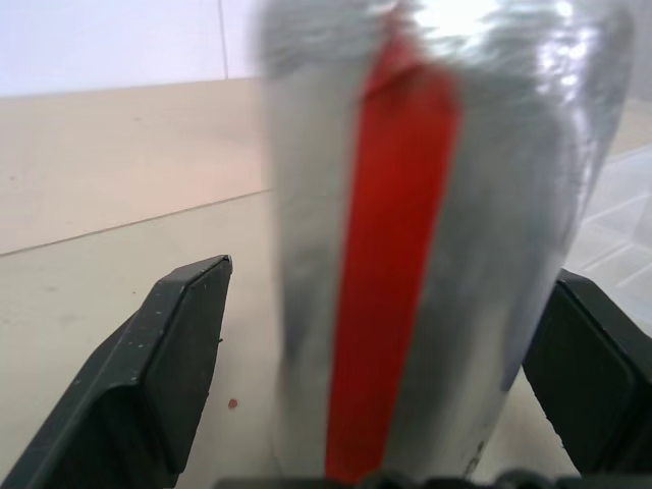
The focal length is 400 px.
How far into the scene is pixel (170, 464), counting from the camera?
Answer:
6.6 centimetres
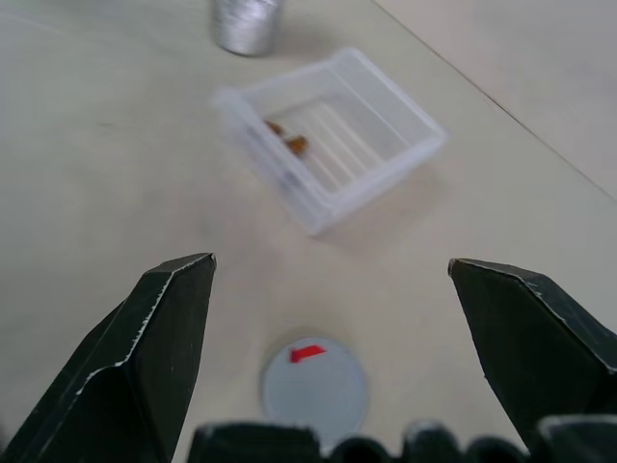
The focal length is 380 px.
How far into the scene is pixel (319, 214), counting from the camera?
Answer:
21.0 centimetres
